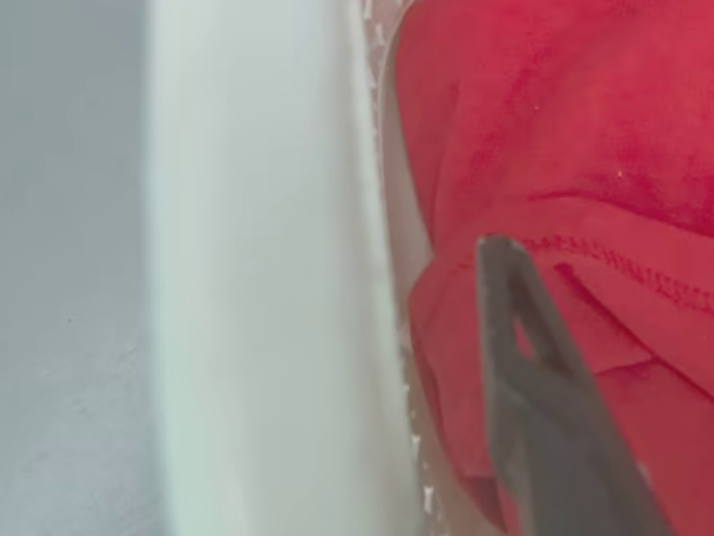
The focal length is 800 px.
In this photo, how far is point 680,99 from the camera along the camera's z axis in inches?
8.00

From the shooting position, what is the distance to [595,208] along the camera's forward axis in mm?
225

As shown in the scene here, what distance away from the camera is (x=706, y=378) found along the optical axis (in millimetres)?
196

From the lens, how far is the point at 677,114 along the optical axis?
0.668 ft
